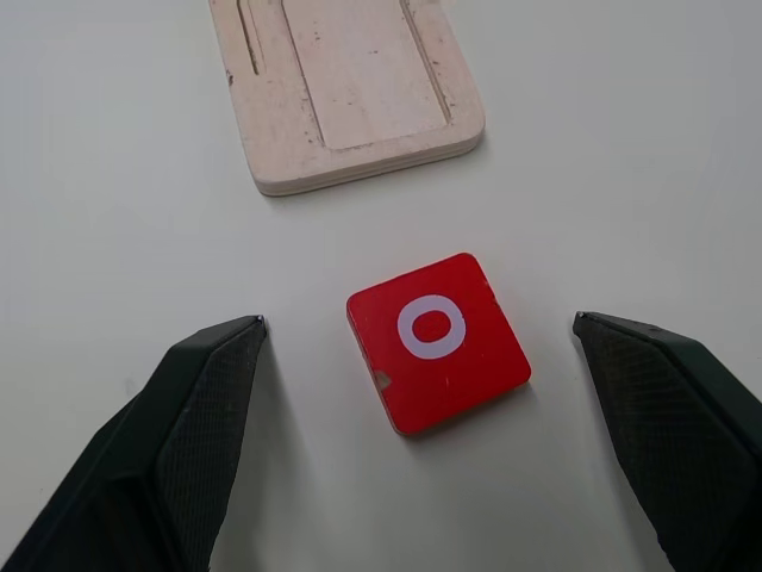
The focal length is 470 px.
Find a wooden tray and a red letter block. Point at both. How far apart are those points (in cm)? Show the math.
Wooden tray: pixel (350, 89), depth ≈ 11.7 cm
Red letter block: pixel (441, 346), depth ≈ 9.3 cm
Difference across the image ≈ 6.4 cm
Depth difference = 11.7 - 9.3 = 2.4 cm
Distance = sqrt(difference across the image^2 + depth difference^2) = sqrt(6.4^2 + 2.4^2) = 6.8 cm
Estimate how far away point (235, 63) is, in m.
0.115
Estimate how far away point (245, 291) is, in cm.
10.4
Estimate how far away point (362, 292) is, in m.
0.096
